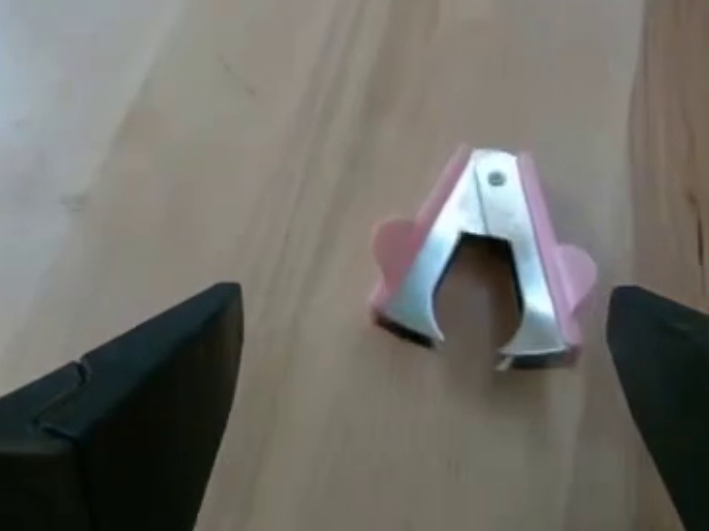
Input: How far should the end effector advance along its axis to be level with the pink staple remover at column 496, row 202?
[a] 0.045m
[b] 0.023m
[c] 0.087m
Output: a
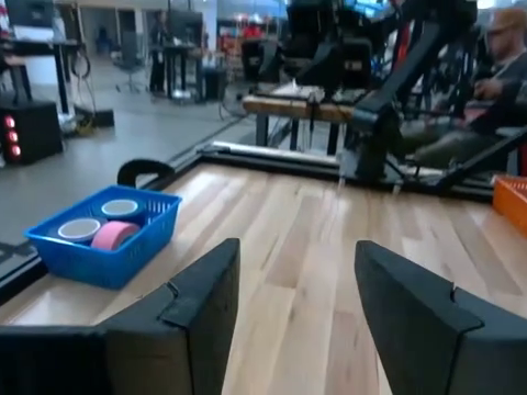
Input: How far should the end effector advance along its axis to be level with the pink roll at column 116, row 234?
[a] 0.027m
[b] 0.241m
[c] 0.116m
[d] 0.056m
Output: b
